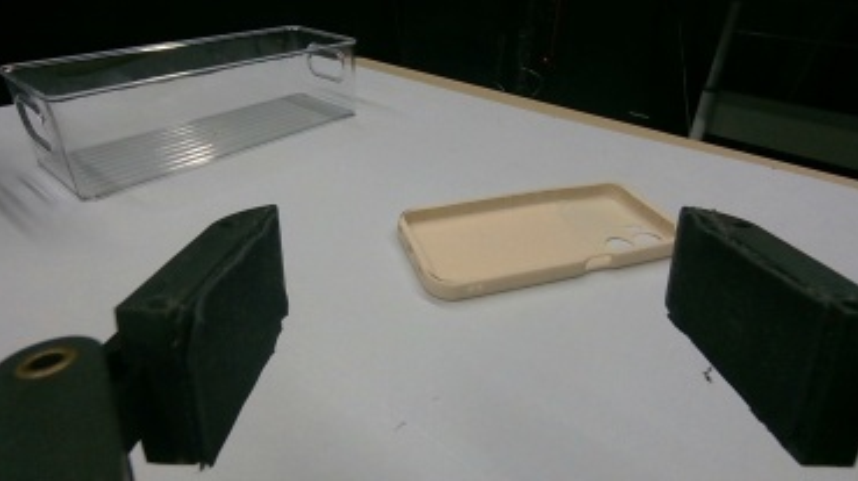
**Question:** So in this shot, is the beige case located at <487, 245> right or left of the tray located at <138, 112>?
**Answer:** right

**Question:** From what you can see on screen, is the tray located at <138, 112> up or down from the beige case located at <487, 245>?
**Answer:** up

